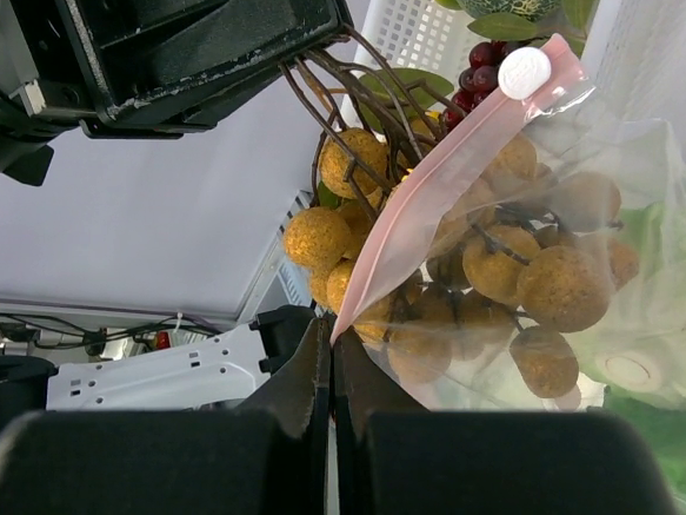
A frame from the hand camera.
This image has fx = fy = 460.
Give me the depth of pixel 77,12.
5.9 inches.
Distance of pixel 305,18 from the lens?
About 5.6 inches.
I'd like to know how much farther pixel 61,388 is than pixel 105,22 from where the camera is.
About 9.6 inches.
